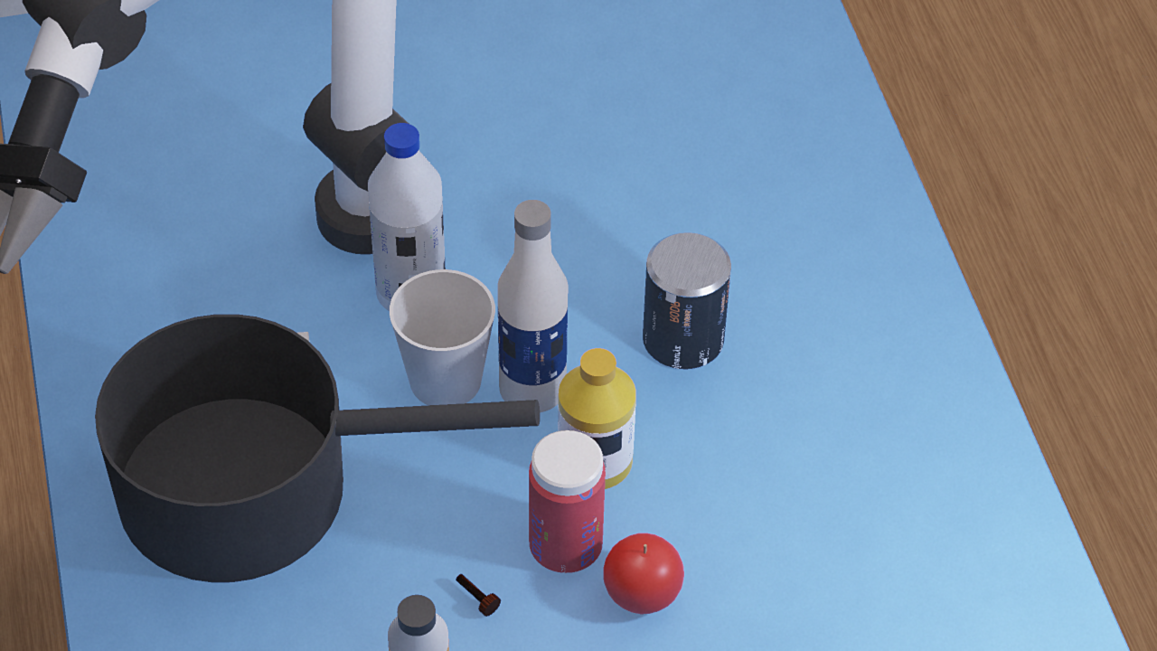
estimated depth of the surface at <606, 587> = 6.6 feet
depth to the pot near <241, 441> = 7.0 feet
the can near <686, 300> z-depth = 7.0 feet
